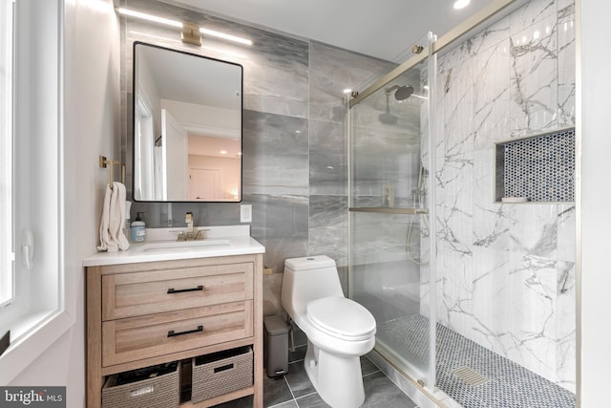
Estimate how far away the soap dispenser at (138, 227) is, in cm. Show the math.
Endpoints: (138, 212), (137, 242)
Physical span ≈ 18.2 cm
Span in pixels = sqrt((138 - 137)^2 + (242 - 212)^2) = 30 px
Focal length ≈ 250 px
Depth = focal length * physical span / span in pixels = 250 * 18.2 / 30 = 151.7 cm
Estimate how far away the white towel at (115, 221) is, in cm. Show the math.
Endpoints: (113, 182), (113, 251)
Physical span ≈ 35.4 cm
Span in pixels = 251 - 182 = 69 px
Depth = focal length * physical span / span in pixels = 250 * 35.4 / 69 = 128.3 cm
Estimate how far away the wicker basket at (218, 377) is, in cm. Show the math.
Endpoints: (191, 380), (253, 366)
Physical span ≈ 33.0 cm
Span in pixels = sqrt((253 - 191)^2 + (380 - 366)^2) = 64 px
Depth = focal length * physical span / span in pixels = 250 * 33.0 / 64 = 128.9 cm
